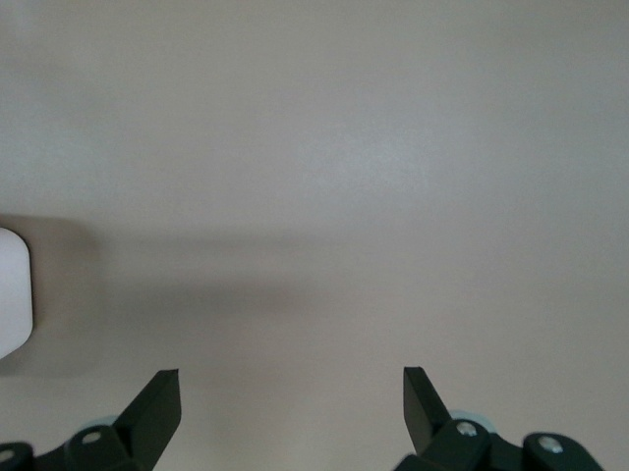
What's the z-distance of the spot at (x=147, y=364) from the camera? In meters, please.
Approx. 0.611 meters.

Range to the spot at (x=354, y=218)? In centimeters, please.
Approx. 58.3 centimeters.

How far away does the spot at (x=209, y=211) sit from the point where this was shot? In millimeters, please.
Approx. 583 millimeters.

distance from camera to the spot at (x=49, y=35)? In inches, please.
Approx. 21.8 inches.

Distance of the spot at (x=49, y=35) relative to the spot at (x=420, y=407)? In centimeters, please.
Approx. 70.0 centimeters.

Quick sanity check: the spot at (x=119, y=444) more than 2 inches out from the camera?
Yep.

